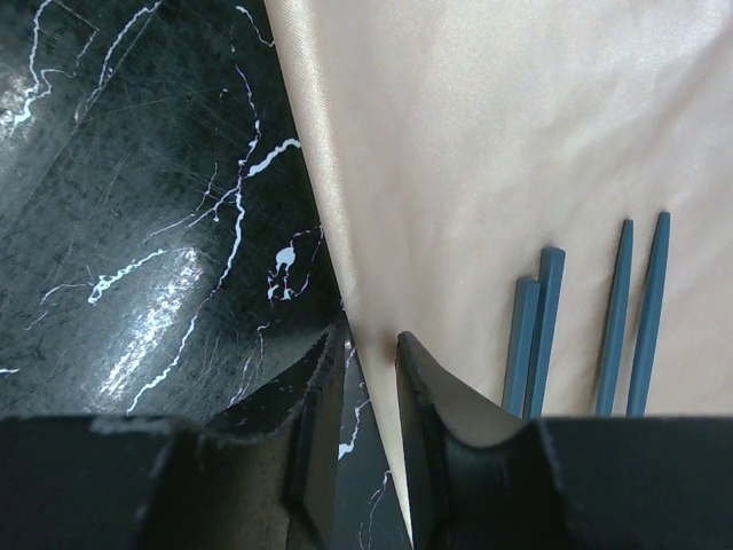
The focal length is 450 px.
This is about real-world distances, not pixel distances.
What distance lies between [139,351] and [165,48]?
90mm

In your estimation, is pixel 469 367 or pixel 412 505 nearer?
pixel 412 505

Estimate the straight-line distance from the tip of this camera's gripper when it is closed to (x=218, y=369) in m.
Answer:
0.051

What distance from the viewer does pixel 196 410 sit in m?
0.153

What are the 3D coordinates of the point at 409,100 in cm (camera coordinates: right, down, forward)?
(1.2, -5.5, 13.8)

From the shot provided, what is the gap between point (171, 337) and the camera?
0.471 ft

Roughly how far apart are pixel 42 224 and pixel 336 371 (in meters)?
0.092

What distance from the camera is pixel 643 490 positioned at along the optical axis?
30mm

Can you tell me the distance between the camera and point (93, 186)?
4.92 inches

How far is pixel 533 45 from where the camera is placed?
145 mm

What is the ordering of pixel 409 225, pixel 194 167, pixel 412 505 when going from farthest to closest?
pixel 409 225 > pixel 194 167 > pixel 412 505

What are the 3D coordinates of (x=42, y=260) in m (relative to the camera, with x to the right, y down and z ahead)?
(-0.094, -0.006, 0.127)

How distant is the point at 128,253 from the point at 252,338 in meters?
0.046

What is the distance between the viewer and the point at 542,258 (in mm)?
171

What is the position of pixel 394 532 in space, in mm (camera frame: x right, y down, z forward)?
(10, 111, 195)

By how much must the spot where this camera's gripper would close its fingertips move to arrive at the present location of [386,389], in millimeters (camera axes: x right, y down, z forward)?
(8, 21, 18)

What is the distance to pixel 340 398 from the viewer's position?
146 mm

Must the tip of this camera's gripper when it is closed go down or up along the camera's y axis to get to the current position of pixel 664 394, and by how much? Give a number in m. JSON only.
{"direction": "down", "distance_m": 0.036}

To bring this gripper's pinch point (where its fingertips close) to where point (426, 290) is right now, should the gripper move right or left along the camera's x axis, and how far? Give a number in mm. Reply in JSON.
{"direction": "right", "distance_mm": 22}

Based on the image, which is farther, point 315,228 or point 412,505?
point 315,228

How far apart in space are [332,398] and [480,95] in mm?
105

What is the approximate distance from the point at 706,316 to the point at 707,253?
1.26 inches

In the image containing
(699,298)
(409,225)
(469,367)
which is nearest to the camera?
(409,225)

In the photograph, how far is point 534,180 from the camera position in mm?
160

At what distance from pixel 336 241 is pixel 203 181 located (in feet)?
0.143

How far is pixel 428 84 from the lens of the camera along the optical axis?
0.139 meters
